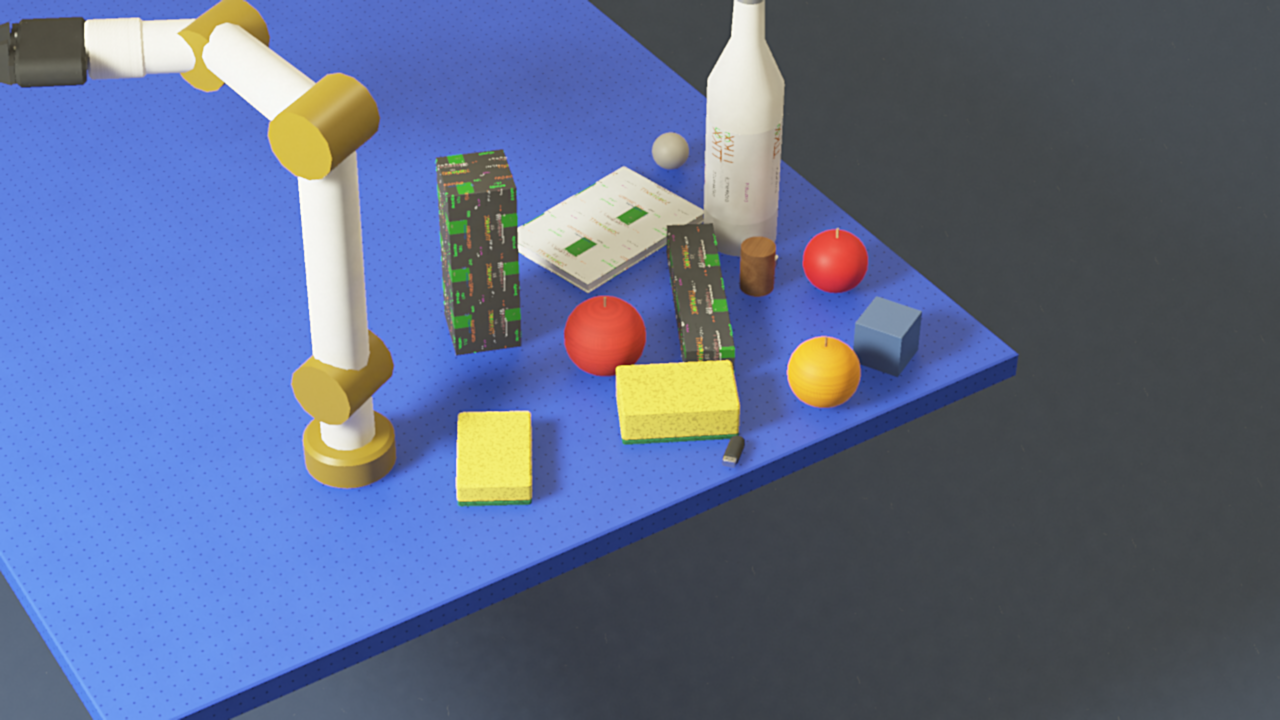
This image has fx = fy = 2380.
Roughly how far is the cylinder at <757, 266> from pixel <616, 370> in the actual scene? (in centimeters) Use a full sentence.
Measured point to point, the cylinder at <757, 266> and pixel <616, 370> are 22 centimeters apart.
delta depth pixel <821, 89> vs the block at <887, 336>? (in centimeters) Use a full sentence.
Relative to the block at <887, 336>, pixel <821, 89> is further back by 162 centimeters.
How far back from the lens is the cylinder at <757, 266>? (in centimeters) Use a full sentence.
The depth of the cylinder at <757, 266> is 237 centimeters.
